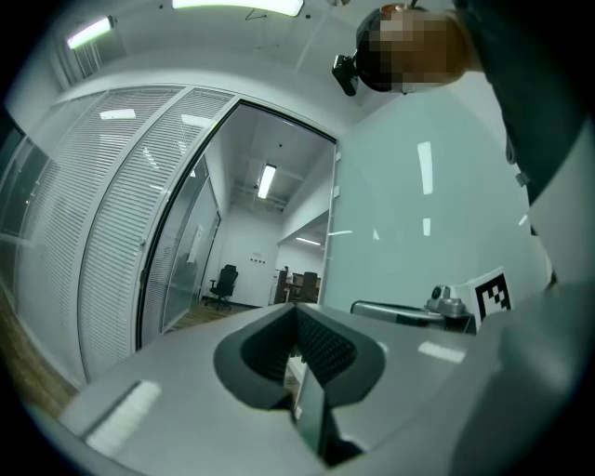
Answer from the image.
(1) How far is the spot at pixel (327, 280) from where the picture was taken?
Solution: About 0.73 m.
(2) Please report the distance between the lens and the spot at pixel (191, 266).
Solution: About 1.87 m.
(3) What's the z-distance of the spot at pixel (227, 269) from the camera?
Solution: About 2.91 m.
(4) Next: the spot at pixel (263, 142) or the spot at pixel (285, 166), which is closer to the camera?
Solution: The spot at pixel (263, 142).
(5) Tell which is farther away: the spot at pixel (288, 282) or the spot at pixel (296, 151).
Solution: The spot at pixel (288, 282).
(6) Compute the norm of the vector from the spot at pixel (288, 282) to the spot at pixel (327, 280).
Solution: About 2.22 m.
